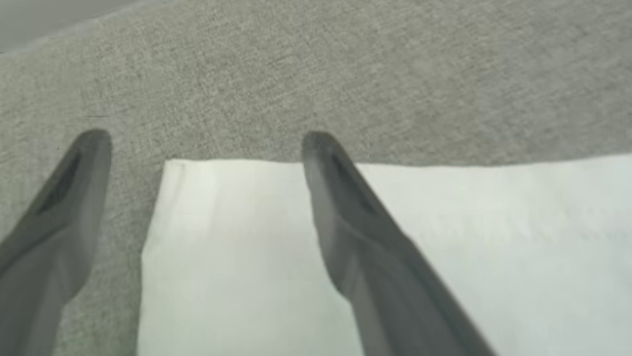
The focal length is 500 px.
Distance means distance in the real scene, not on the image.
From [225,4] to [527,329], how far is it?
0.12m

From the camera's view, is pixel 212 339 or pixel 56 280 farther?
pixel 212 339

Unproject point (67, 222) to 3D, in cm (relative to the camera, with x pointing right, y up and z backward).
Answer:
(-4.0, -0.8, -7.6)

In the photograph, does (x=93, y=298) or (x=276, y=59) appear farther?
(x=276, y=59)

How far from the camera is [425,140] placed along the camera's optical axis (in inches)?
5.13

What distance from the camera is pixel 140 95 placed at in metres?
0.14

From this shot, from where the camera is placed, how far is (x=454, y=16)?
14.8 centimetres

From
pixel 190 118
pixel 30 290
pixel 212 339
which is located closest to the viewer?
pixel 30 290

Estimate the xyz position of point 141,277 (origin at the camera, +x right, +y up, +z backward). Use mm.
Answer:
(-41, -24, -117)

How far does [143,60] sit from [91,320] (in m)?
0.08

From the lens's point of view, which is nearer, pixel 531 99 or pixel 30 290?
pixel 30 290

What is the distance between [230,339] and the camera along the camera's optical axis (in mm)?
111

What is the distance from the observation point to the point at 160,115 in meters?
0.14

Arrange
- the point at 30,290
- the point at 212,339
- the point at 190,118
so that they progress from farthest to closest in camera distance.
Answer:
the point at 190,118 > the point at 212,339 > the point at 30,290

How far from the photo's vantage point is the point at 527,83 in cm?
13.7

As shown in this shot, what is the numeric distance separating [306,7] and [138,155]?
2.74 inches

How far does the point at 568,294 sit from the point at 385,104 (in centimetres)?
5.7

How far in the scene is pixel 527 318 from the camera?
11.4 centimetres

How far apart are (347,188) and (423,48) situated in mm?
69

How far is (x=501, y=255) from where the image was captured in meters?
0.12

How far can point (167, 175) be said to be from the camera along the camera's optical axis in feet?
0.41

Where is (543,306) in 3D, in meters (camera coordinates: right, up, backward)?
(0.045, -0.025, -0.115)

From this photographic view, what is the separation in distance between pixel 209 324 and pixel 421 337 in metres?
0.06
